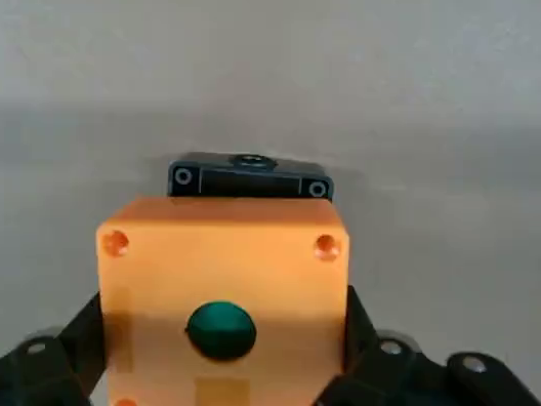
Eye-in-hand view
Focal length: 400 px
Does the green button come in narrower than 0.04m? yes
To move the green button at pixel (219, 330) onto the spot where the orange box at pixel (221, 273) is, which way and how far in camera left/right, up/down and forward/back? right by 0.001m, up by 0.018m, back by 0.003m
